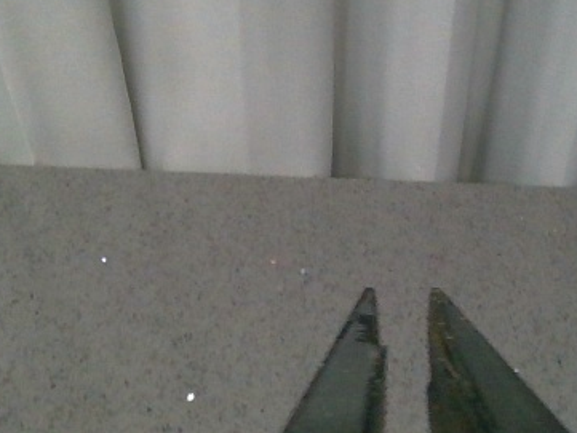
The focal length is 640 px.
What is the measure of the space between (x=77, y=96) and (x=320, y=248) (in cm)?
24.0

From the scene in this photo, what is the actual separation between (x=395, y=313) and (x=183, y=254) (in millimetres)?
171

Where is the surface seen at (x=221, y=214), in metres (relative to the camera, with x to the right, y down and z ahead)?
(-0.055, -0.002, 0.541)

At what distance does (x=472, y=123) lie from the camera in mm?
570

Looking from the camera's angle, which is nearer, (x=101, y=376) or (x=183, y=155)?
(x=101, y=376)

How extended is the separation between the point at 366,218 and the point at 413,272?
0.242ft

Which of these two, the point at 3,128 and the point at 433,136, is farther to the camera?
the point at 3,128

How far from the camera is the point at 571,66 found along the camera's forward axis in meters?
0.502

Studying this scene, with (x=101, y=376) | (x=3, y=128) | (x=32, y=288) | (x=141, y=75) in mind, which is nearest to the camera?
(x=101, y=376)

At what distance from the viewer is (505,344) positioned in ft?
1.382

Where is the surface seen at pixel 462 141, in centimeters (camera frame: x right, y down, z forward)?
(16.1, -7.0, 57.6)

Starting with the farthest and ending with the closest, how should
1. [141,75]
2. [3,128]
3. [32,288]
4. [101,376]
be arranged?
1. [3,128]
2. [141,75]
3. [32,288]
4. [101,376]

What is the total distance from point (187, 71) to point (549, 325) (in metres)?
0.341

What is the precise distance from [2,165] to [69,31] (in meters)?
0.177

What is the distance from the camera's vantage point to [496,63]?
54.4cm

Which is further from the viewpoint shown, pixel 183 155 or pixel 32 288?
pixel 183 155

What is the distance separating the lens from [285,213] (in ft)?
1.772

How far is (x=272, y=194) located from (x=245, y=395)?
0.207 meters

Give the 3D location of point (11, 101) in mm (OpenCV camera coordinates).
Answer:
(-234, -99, 552)

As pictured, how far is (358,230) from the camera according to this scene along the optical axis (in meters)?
0.520

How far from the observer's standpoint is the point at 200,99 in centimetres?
54.2

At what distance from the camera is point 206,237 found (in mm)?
519

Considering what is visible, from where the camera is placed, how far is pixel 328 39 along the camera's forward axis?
50.1cm
